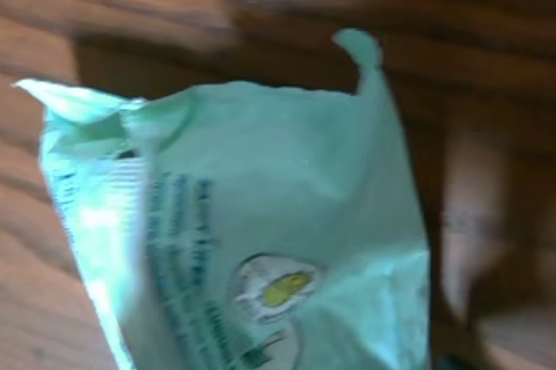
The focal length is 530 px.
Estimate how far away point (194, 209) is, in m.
0.077
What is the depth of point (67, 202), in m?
0.083
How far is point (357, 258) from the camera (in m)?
0.084
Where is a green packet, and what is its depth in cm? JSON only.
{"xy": [232, 186], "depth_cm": 7.8}
